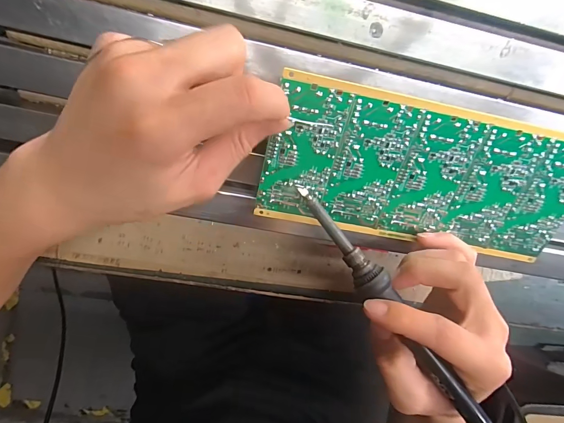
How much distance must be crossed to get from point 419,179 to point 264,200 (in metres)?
0.104

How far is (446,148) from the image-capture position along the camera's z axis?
0.211 meters

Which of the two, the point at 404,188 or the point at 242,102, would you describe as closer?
the point at 242,102

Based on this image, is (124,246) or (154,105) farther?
(124,246)

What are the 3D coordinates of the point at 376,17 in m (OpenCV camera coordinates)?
(0.056, -0.115, 0.197)

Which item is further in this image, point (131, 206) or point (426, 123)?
point (426, 123)

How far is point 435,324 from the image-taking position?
188 mm

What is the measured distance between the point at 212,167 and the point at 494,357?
19.3 cm

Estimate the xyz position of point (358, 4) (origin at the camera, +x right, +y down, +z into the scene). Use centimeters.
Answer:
(4.5, -12.1, 19.4)

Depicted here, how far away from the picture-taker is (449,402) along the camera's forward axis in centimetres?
20.8

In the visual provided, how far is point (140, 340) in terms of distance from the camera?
0.457 meters

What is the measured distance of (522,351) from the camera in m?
0.677

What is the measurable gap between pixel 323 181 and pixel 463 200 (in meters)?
0.098

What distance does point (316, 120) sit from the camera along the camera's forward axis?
0.653 ft

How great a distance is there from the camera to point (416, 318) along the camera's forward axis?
0.190 m

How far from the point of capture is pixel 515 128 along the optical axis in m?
0.205

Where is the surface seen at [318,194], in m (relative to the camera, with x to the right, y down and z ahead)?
(0.024, -0.011, 0.223)

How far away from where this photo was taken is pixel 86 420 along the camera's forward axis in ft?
3.337

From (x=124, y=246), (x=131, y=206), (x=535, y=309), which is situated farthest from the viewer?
(x=535, y=309)

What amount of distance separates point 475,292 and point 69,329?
1176mm

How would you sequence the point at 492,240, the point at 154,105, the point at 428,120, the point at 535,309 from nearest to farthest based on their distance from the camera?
the point at 154,105, the point at 428,120, the point at 492,240, the point at 535,309

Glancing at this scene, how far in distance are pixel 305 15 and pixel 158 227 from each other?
0.636 ft

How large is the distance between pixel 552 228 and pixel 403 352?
14.4cm
